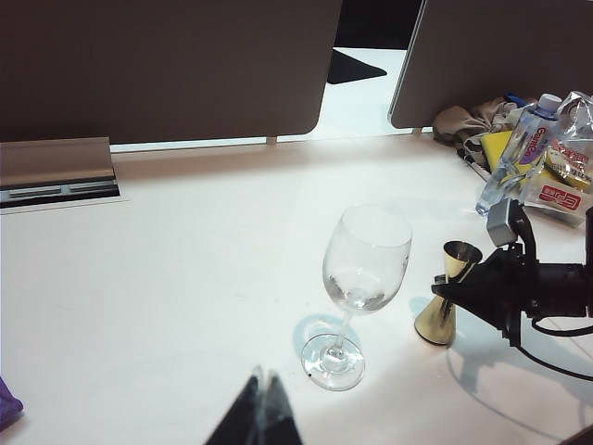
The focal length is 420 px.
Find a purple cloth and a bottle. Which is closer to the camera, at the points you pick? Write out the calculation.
Purple cloth: at (11, 407), depth: about 37.1 cm
Bottle: at (532, 134), depth: about 70.0 cm
Depths: 37.1 < 70.0
Closer to the camera: purple cloth
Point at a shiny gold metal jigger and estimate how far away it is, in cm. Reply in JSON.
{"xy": [435, 322], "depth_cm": 53.0}
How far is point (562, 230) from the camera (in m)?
0.815
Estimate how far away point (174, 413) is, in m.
0.414
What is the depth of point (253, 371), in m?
0.466
